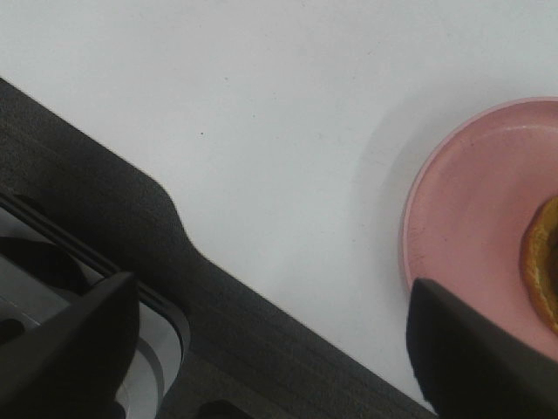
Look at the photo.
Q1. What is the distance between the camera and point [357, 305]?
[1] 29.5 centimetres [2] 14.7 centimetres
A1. 1

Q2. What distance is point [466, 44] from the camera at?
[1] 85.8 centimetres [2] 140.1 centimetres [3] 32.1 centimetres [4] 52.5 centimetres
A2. 3

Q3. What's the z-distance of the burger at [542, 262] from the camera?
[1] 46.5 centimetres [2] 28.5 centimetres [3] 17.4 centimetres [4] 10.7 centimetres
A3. 2

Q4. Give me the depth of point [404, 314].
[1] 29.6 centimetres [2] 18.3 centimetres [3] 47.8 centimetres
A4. 1

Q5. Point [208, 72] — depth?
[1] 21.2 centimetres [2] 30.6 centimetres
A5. 2

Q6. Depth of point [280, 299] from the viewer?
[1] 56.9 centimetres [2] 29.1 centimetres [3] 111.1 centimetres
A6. 2

